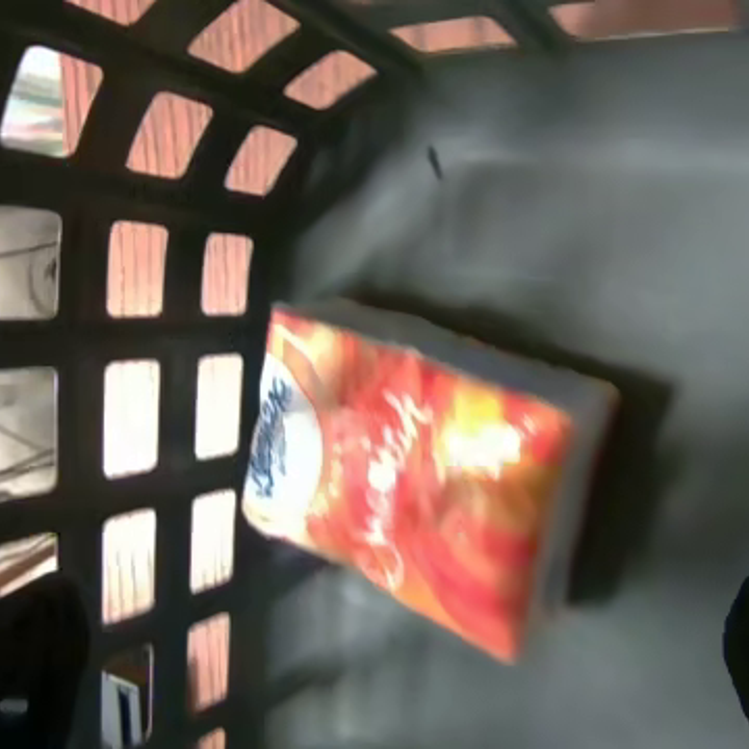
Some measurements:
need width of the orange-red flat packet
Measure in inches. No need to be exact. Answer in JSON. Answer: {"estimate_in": 3}
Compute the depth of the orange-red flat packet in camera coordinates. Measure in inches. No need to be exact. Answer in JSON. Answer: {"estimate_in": 5}
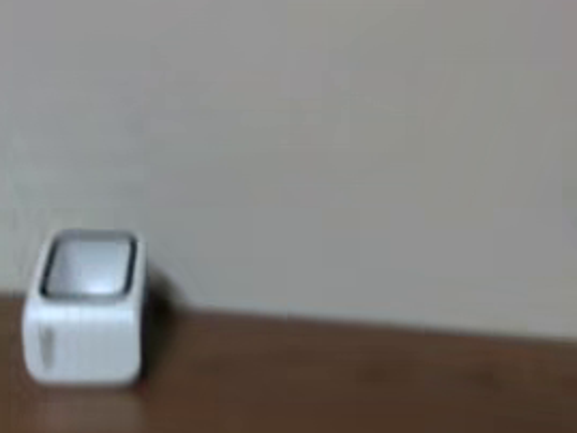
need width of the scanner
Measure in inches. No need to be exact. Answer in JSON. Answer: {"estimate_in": 4}
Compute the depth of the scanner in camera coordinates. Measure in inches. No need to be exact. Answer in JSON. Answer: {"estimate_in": 21}
